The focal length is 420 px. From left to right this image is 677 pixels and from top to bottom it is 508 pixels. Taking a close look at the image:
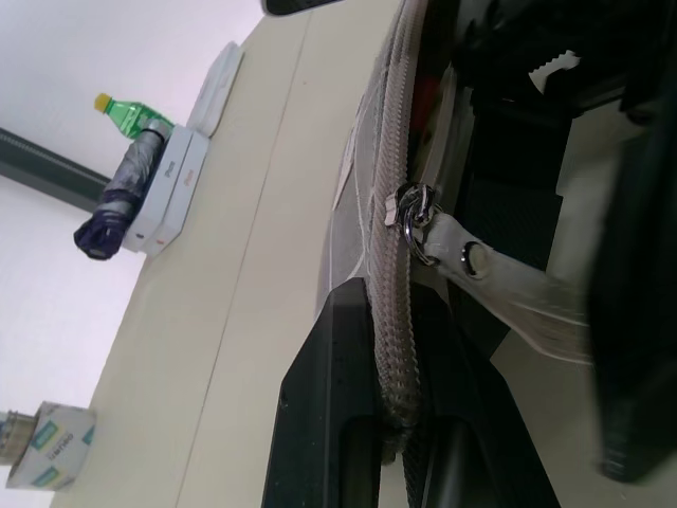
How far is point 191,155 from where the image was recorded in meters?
0.583

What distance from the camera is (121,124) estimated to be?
63.1cm

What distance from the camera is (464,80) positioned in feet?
0.337

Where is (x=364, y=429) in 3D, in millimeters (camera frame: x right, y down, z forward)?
(4, 24, 59)

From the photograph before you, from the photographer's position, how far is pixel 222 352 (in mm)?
295

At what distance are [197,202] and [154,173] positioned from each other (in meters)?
0.083

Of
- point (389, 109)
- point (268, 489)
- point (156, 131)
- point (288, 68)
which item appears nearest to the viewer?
point (268, 489)

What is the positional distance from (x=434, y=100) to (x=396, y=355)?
6.5 centimetres

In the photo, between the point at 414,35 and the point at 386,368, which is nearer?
the point at 386,368

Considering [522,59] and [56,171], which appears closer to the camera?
[522,59]

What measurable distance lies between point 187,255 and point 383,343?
17.13 inches

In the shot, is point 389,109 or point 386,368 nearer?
point 386,368

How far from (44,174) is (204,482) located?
0.791 meters

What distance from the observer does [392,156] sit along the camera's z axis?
3.24 inches

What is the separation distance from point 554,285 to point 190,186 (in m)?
0.553

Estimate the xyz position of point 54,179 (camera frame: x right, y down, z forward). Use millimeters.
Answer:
(-548, -150, 806)

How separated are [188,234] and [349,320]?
0.465 m

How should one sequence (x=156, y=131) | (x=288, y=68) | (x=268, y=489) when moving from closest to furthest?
(x=268, y=489) → (x=288, y=68) → (x=156, y=131)

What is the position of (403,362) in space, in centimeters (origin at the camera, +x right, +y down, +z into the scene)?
(1.0, 1.6, 6.5)

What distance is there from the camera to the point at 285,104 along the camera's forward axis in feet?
1.347

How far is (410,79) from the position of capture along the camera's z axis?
3.64 inches

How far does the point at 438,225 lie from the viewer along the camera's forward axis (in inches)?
2.75

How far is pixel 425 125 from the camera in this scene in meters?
0.099
